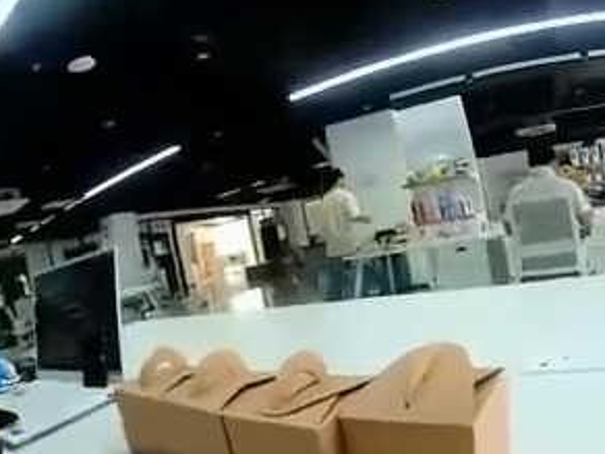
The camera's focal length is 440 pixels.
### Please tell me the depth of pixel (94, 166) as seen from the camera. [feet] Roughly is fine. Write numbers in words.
Sixteen feet.

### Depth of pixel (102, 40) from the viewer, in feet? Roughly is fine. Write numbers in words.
Nine feet.

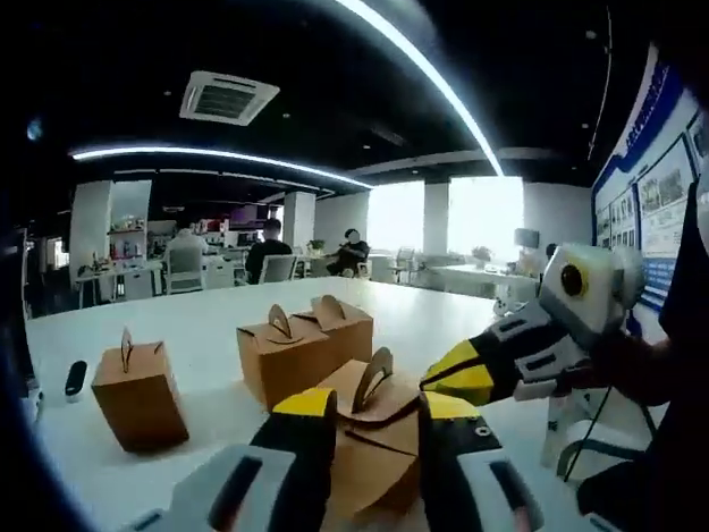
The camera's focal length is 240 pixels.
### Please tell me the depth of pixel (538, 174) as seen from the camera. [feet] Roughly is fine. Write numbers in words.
Ten feet.

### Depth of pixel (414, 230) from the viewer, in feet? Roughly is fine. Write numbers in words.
Sixteen feet.

